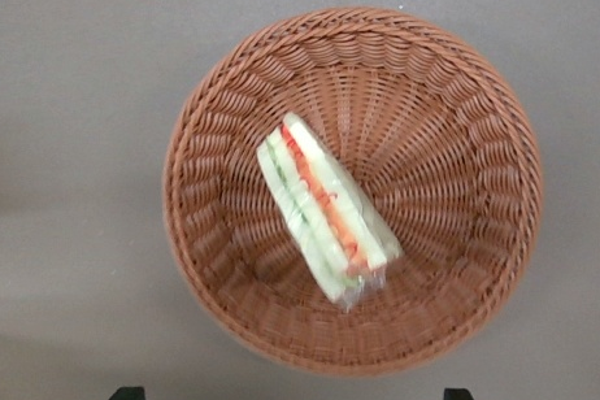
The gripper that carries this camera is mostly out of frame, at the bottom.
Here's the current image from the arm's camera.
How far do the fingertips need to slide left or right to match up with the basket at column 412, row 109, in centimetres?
Something like 8 centimetres right.
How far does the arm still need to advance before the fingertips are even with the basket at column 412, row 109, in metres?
Approximately 0.26 metres.
